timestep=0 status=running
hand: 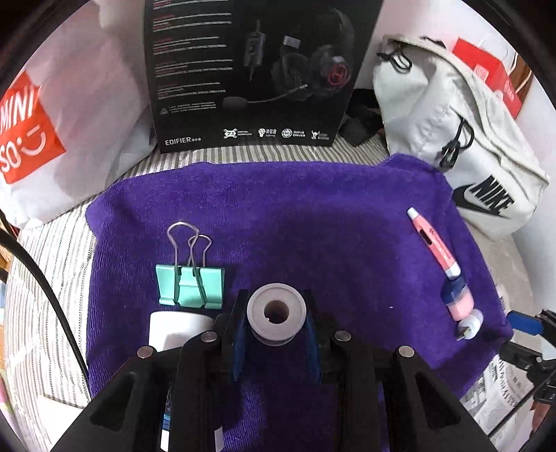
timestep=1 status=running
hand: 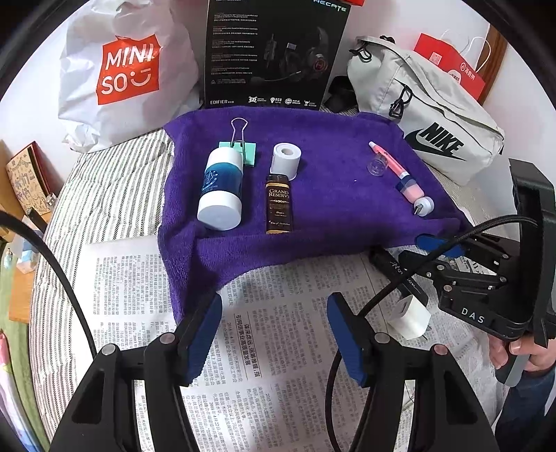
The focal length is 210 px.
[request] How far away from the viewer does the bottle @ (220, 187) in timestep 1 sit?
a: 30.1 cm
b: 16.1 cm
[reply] b
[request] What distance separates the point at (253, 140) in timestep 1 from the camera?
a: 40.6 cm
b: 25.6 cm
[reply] b
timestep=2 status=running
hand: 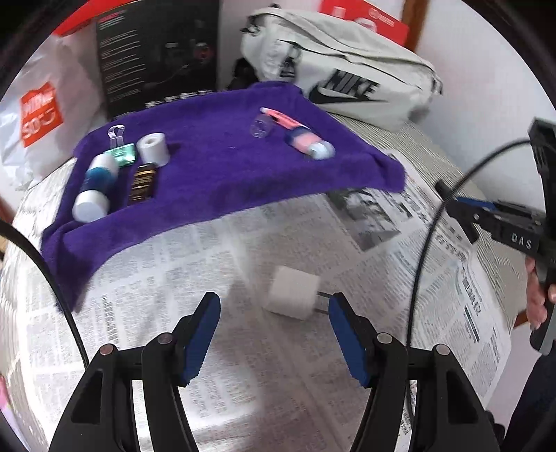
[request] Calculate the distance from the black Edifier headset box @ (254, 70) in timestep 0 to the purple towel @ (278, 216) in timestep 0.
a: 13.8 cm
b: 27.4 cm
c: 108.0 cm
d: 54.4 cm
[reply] a
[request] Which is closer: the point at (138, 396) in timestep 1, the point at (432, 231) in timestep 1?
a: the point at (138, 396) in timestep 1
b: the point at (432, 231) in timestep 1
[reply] a
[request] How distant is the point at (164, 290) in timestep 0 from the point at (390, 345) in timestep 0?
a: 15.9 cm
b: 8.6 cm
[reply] a
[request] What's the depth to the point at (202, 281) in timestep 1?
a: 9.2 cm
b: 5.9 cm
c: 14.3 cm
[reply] c
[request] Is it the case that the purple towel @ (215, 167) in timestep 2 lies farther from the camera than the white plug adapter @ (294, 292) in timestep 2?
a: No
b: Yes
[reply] b
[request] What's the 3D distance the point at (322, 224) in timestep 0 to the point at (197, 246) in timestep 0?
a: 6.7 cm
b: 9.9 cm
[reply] b
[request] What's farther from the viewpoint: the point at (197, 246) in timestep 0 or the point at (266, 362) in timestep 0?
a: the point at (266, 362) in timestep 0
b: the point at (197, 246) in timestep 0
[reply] b
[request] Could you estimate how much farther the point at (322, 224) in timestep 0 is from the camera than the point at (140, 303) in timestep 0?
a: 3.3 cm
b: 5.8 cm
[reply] b
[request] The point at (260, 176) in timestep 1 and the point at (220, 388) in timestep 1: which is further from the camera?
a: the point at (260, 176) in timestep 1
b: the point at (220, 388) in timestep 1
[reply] a
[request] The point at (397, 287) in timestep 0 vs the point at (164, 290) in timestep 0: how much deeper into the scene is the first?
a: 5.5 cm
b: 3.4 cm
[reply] b
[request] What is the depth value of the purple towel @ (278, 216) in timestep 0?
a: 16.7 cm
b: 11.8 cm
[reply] a
